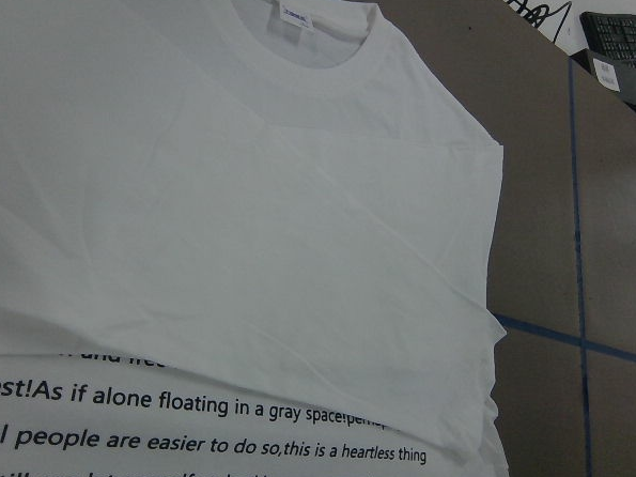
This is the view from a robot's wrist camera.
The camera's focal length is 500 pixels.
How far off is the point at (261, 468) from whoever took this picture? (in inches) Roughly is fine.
12 in.
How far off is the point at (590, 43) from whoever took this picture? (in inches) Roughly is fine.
40 in.
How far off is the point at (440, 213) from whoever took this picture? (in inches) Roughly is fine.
18 in.
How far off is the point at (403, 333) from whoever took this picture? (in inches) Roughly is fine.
16 in.
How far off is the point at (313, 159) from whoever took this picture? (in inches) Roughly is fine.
15 in.
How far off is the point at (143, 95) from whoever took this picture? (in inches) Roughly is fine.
12 in.
